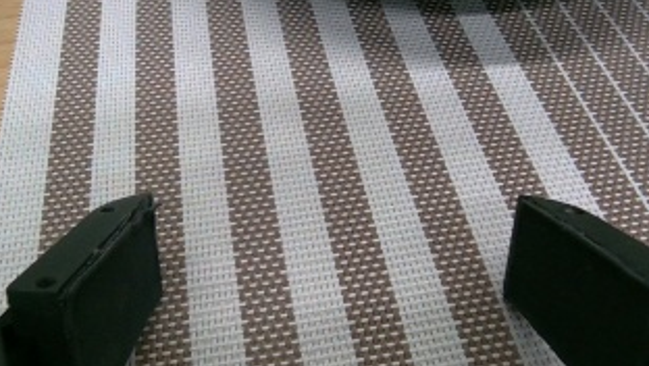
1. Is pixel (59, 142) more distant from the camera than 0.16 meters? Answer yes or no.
No
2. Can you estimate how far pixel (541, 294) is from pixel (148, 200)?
It comes to 0.074 meters.
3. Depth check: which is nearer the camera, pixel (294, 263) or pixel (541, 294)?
Pixel (541, 294) is closer to the camera.
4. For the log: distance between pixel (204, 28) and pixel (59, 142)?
Roughly 0.056 meters.
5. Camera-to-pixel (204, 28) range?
About 0.141 meters from the camera.
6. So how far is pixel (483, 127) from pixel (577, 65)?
0.041 meters
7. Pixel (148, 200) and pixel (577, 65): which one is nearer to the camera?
Pretty sure it's pixel (148, 200).
